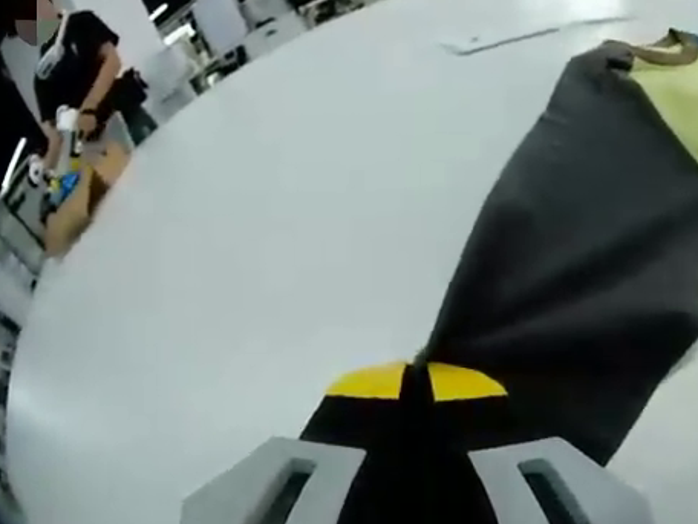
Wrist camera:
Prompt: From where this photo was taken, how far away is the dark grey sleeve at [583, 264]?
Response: About 11.0 cm from the camera.

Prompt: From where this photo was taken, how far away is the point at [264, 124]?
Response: About 36.9 cm from the camera.

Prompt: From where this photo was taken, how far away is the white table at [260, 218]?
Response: About 24.4 cm from the camera.

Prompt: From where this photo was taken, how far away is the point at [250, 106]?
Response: About 45.5 cm from the camera.

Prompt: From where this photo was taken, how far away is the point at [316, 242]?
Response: About 19.9 cm from the camera.

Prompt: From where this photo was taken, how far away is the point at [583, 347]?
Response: About 9.4 cm from the camera.

